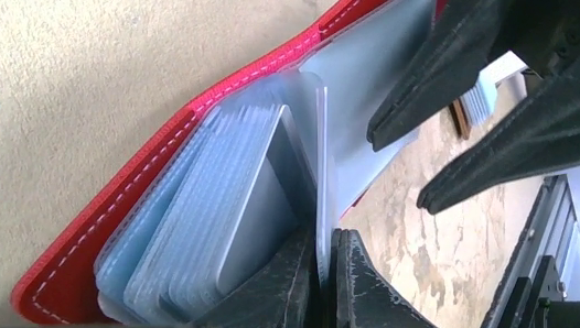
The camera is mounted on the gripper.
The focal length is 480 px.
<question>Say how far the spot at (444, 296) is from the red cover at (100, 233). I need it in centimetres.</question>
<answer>25.5 centimetres</answer>
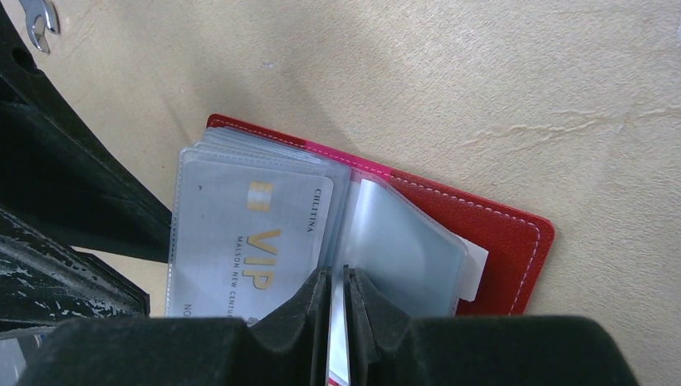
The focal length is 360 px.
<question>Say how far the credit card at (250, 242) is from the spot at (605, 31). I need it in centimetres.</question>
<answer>13.3 centimetres</answer>
